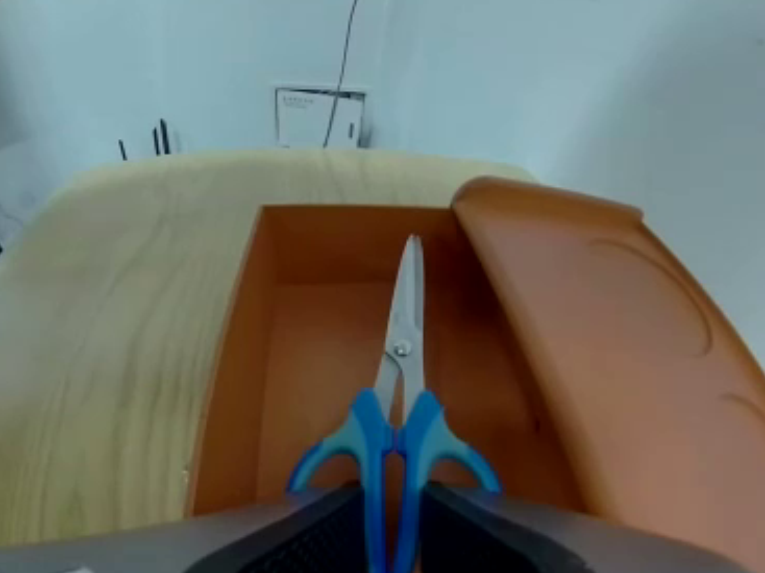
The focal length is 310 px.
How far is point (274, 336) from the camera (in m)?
0.16
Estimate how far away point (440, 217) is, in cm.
16.8
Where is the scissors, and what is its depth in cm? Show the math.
Pixel: (369, 436)
Opposite edges: (349, 413), (497, 480)
Size in the image = sqrt((497 - 349)^2 + (480 - 413)^2) = 162 px
Physical size ≈ 5.8 cm
Distance from the camera = focal length * physical size / size in the image = 310 * 5.8 / 162 = 11.1 cm
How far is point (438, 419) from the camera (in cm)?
10.7
